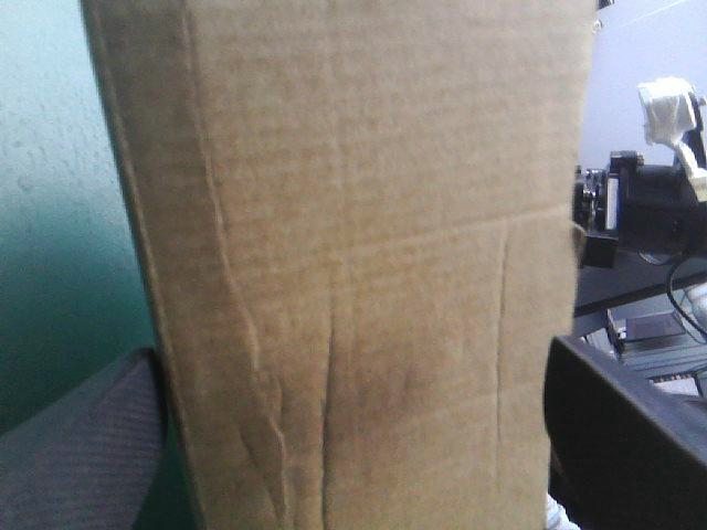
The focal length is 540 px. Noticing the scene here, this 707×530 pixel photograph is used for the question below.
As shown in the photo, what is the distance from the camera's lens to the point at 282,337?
122 mm

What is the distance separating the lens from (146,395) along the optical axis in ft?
0.356

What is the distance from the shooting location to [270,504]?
0.432ft

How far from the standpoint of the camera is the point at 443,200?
5.02 inches

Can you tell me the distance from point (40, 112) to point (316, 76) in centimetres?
30.2

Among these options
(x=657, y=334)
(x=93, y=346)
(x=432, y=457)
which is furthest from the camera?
(x=657, y=334)

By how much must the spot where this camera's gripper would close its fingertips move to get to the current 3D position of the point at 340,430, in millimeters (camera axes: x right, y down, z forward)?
(-4, 15, 13)

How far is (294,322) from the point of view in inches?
4.82

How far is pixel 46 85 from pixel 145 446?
0.321 meters

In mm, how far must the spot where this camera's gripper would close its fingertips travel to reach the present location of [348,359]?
10

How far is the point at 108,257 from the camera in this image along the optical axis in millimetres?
355

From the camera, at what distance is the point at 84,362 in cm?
31.9

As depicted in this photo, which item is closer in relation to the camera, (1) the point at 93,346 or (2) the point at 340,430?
(2) the point at 340,430

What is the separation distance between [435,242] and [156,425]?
73 mm

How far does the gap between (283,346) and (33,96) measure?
30.6 cm

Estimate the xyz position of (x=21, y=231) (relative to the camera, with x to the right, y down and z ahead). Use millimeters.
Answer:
(-185, -4, 311)

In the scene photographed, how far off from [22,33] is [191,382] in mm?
332

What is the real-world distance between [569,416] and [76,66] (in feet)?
1.269

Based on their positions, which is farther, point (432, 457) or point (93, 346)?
point (93, 346)

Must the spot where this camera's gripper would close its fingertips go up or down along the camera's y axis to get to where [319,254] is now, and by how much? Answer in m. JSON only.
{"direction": "up", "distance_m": 0.028}

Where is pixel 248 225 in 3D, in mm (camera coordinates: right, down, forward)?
(-21, -3, 114)

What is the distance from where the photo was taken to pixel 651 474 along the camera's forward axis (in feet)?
0.269

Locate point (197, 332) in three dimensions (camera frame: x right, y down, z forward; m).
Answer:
(-0.032, 0.020, 0.115)

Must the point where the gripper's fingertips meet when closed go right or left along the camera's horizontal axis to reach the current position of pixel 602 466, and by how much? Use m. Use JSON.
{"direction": "right", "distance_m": 0.043}

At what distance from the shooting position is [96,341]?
0.329m

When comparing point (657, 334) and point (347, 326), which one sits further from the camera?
point (657, 334)

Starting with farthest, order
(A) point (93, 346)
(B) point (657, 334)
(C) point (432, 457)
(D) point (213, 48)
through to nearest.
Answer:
(B) point (657, 334)
(A) point (93, 346)
(C) point (432, 457)
(D) point (213, 48)
